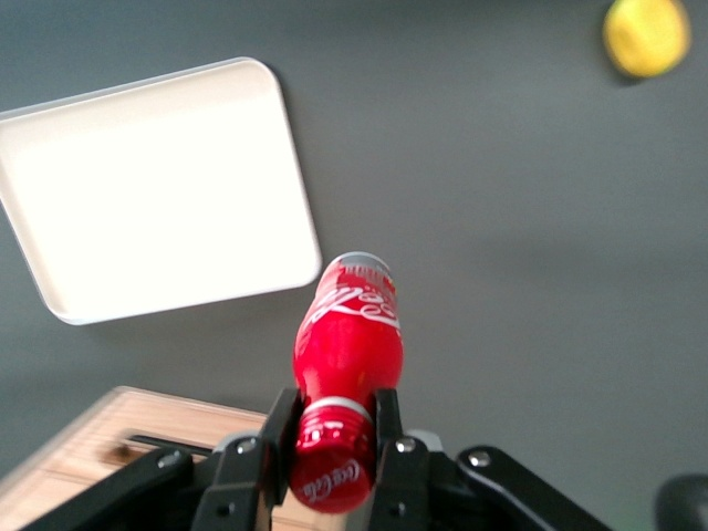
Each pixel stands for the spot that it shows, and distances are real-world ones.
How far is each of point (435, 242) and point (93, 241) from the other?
1.374ft

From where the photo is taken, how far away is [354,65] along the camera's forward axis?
0.454m

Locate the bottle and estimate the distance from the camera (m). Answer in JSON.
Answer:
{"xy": [345, 332], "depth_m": 0.170}

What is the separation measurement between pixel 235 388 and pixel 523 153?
1.535 feet

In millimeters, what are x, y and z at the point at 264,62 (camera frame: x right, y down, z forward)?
(-101, -220, 457)

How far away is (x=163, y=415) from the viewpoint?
22.16 inches

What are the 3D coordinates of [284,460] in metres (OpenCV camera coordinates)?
(-0.022, 0.057, 0.124)

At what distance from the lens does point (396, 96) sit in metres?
0.460

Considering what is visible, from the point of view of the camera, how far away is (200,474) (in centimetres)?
10.6

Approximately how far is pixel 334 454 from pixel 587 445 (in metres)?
0.583

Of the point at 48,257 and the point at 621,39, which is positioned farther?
the point at 48,257

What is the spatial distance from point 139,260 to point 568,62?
53.9 cm

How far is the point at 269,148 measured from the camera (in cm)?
48.1

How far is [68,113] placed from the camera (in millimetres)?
481

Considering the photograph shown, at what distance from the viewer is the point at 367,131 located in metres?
0.472

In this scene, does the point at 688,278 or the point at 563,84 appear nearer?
the point at 563,84

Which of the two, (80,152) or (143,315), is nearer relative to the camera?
(80,152)

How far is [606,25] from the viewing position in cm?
43.1
